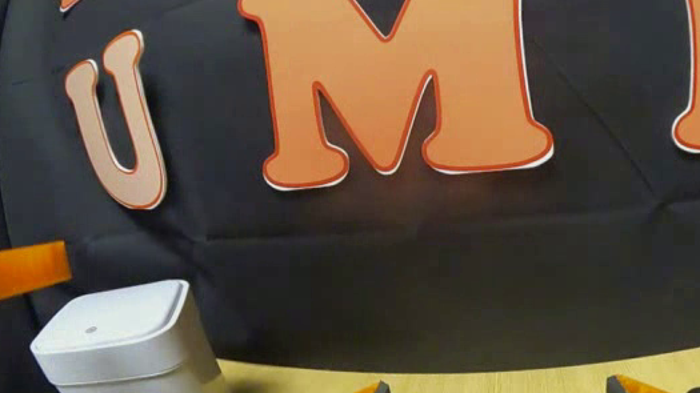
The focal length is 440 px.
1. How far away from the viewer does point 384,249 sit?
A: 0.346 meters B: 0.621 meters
B
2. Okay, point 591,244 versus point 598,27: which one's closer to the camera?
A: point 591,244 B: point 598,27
B
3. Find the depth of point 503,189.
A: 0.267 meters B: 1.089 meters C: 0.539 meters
C
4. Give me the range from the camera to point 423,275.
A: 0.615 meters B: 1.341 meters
A
